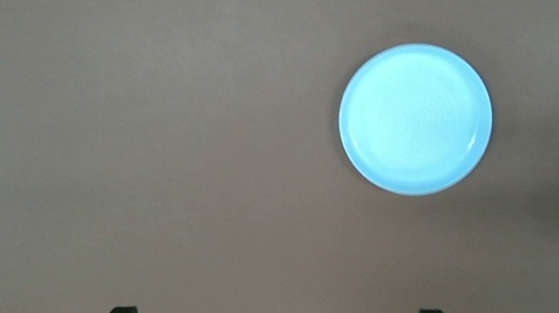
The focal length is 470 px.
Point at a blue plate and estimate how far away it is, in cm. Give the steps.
Location: (414, 118)
Edge pixels: (338, 119), (492, 119)
Apparent size = 492 - 338 = 154 px
Physical size ~ 18.9 cm
Distance from the camera = focal length * physical size / apparent size = 470 * 18.9 / 154 = 57.7 cm
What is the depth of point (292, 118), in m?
0.625
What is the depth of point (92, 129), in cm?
66.3
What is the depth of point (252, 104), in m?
0.629
